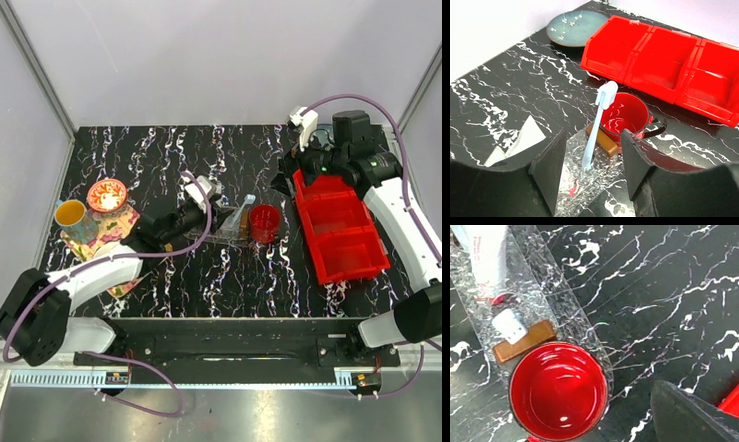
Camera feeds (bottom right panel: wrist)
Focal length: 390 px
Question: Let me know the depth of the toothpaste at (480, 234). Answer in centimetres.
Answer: Depth: 30.7 cm.

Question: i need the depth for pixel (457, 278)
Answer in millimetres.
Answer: It's 375 mm away.

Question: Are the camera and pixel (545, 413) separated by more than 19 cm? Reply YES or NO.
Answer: YES

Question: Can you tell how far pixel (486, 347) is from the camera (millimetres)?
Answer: The camera is 361 mm from pixel (486, 347).

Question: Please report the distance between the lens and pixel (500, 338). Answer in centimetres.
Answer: The depth is 36.2 cm.

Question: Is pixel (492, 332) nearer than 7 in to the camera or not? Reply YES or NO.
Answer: NO

